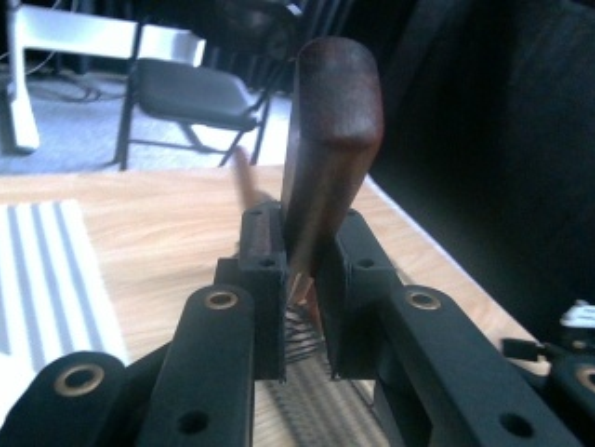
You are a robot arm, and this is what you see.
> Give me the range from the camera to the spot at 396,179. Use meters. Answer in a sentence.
The spot at 396,179 has a depth from the camera of 1.661 meters.
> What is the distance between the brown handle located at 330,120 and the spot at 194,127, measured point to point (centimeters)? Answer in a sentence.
From the brown handle located at 330,120 to the spot at 194,127 it is 187.4 centimeters.
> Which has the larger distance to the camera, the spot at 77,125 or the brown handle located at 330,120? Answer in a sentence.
Out of the spot at 77,125 and the brown handle located at 330,120, the one further from the camera is the spot at 77,125.
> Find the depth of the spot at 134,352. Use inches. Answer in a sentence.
Looking through the camera, the spot at 134,352 is about 13.4 inches away.
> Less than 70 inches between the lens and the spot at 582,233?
yes
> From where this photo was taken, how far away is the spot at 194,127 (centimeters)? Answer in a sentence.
Looking through the camera, the spot at 194,127 is about 182.1 centimeters away.
